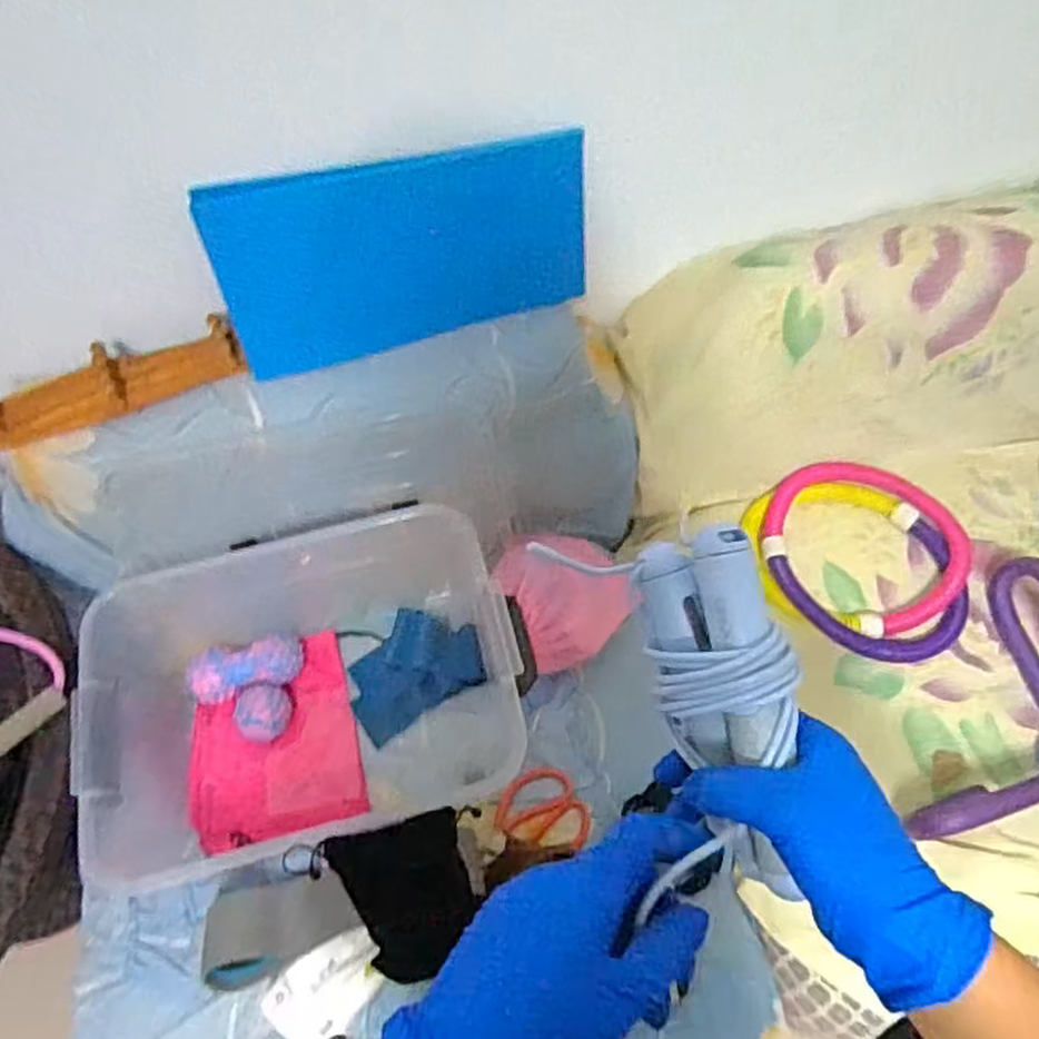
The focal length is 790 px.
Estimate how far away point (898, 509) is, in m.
1.10
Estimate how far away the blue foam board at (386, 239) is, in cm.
87.2
